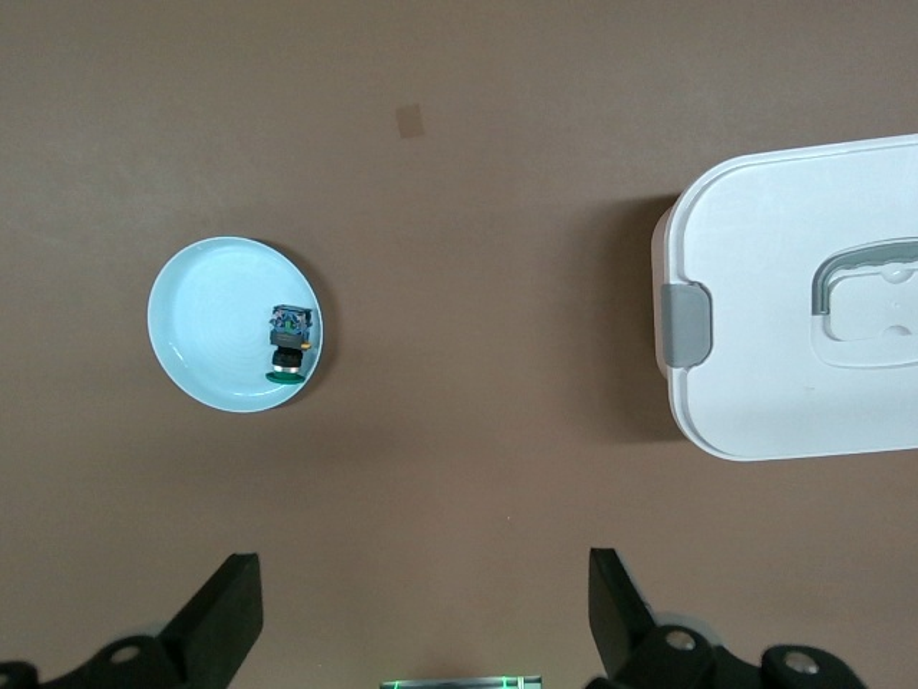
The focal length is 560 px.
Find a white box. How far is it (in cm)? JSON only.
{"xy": [782, 259], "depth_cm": 40.7}
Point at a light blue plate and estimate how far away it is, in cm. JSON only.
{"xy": [208, 317], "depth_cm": 59.2}
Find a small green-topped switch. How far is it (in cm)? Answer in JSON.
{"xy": [290, 343], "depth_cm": 56.4}
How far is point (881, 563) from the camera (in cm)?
62.0
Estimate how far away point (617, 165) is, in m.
0.54
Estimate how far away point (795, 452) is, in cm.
43.8
